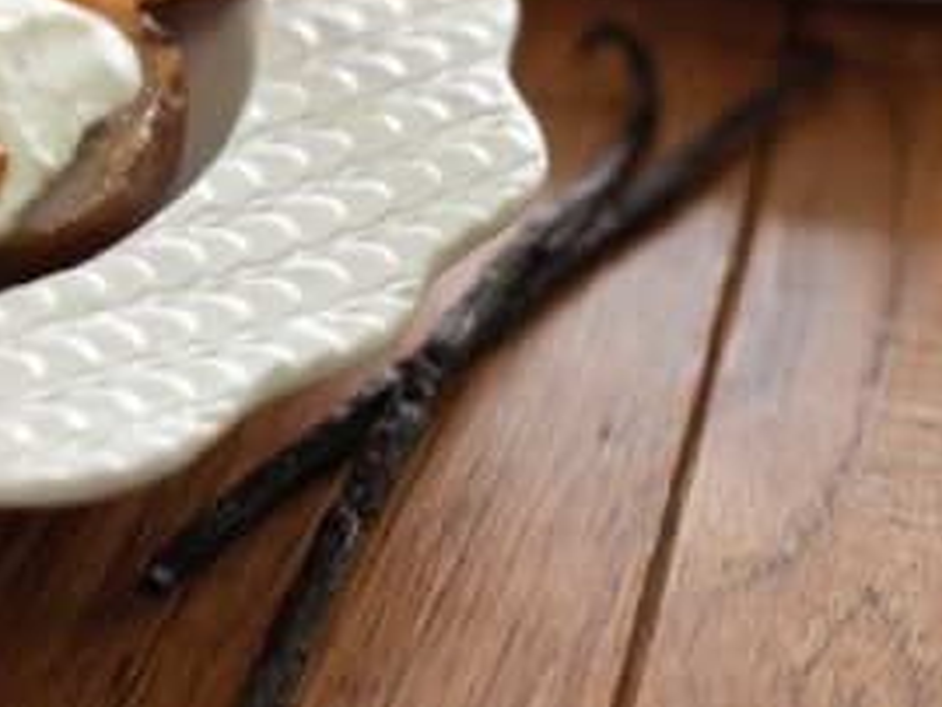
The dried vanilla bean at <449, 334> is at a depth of 75.9 cm.
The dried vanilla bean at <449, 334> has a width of 0.7 cm.
